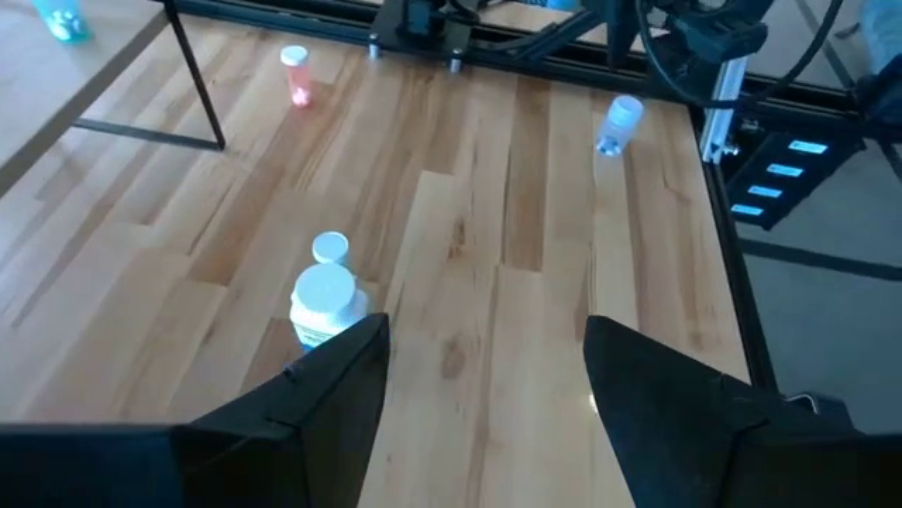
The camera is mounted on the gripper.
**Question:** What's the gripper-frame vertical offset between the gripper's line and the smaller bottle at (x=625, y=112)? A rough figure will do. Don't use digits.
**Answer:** up by four centimetres

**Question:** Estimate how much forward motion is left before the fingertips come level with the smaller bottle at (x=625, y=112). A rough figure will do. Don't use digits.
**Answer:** forty-one centimetres

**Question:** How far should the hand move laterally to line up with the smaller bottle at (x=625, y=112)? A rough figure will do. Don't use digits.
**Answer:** right by seventeen centimetres

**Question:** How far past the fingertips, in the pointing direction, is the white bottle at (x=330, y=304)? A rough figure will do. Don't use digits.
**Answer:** seventeen centimetres

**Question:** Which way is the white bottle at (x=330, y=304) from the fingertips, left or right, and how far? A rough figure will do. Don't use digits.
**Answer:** left by nine centimetres

